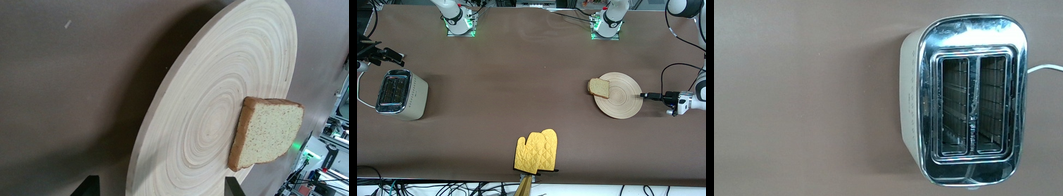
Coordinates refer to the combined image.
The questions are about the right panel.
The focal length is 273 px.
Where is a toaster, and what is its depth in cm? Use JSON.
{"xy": [973, 99], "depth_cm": 39.0}
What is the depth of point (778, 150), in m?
0.585
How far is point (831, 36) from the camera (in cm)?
54.1
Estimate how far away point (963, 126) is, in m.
0.413
